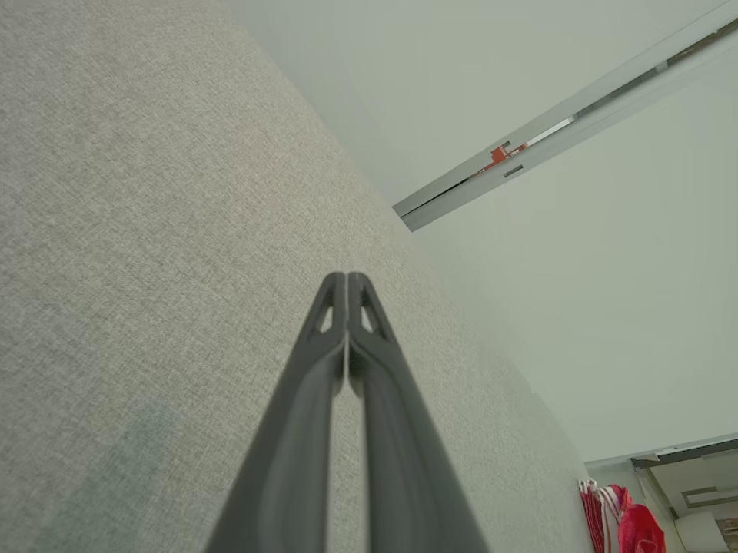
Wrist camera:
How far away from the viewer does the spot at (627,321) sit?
0.875 m.
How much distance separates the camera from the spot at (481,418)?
0.369 m.
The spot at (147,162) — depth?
0.182 m.
